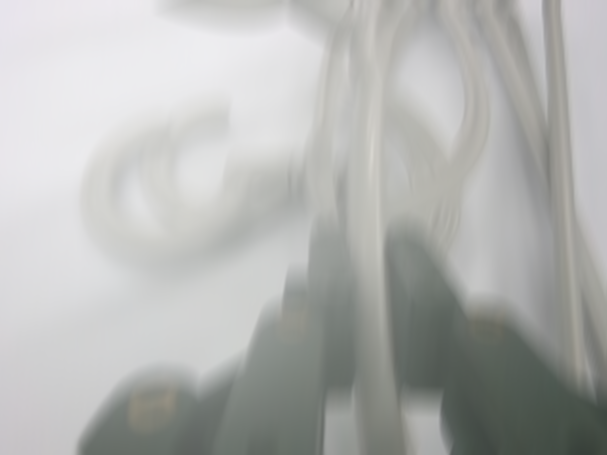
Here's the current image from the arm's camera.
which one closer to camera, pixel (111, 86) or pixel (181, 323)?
pixel (181, 323)
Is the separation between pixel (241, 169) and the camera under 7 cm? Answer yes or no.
no
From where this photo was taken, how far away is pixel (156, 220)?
16.7 cm
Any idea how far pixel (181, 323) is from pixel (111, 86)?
12.0 cm
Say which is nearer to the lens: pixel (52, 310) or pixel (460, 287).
pixel (52, 310)
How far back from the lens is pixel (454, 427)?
6.4 cm
